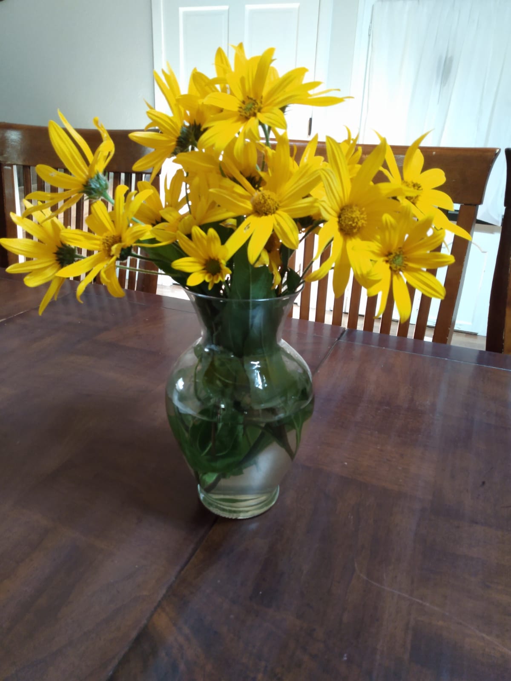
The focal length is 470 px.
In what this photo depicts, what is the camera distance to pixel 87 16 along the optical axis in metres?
2.54

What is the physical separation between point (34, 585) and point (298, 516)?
22cm

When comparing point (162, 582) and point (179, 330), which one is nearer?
point (162, 582)

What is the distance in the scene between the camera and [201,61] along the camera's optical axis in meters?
2.36

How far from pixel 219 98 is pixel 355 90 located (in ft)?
7.27

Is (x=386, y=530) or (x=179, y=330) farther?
(x=179, y=330)

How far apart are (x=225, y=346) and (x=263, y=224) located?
0.39 feet

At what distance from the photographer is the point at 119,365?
2.23 feet

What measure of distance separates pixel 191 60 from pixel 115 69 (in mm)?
463

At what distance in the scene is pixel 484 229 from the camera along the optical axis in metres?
2.23

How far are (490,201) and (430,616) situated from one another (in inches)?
86.5

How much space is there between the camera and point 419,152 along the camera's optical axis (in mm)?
342

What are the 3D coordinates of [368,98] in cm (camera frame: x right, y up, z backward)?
(52, 111, -217)

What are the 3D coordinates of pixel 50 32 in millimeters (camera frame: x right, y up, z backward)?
(-1141, 1712, -2637)

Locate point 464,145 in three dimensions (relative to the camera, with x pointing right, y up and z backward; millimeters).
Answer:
(927, 865, -2100)

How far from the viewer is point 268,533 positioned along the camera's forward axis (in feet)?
1.35

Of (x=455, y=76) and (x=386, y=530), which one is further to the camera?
(x=455, y=76)

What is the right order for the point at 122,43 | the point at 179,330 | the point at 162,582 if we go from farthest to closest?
the point at 122,43, the point at 179,330, the point at 162,582

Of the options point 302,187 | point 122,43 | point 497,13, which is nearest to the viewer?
point 302,187

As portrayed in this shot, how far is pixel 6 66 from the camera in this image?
279cm

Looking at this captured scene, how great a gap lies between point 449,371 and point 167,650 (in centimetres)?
53

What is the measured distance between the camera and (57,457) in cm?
50

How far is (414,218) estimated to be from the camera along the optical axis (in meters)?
0.34
